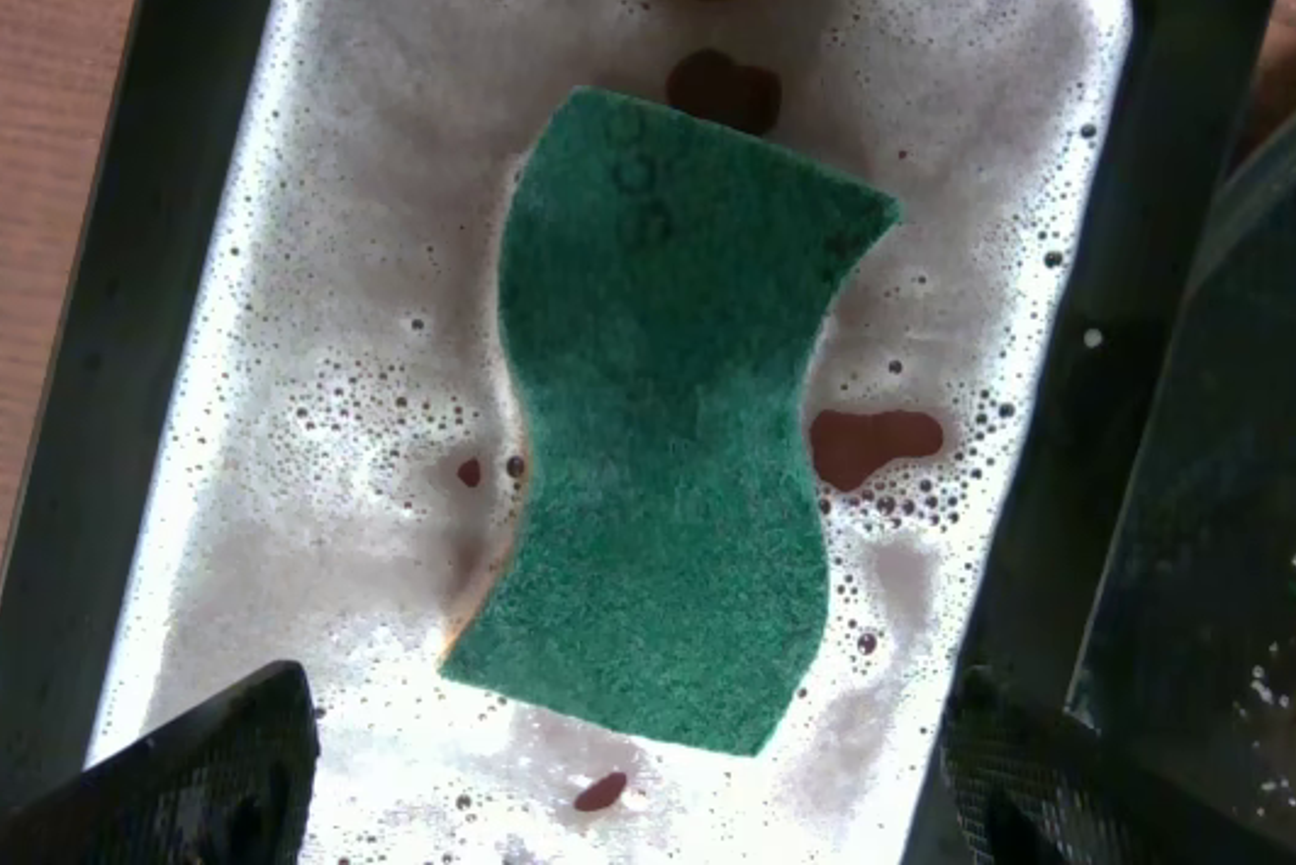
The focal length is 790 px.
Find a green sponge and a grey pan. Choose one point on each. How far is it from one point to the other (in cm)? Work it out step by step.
Green sponge: at (663, 427), depth ~ 14.6 cm
Grey pan: at (213, 476), depth ~ 15.9 cm
Offset in the image plane ~ 9.1 cm
Depth offset = 15.9 - 14.6 = 1.3 cm
Straight-line distance = sqrt(offset in the image plane**2 + depth offset**2) = sqrt(9.1**2 + 1.3**2) = 9.2 cm
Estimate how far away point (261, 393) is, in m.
0.159
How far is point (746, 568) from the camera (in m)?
0.150
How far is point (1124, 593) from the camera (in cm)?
18.6
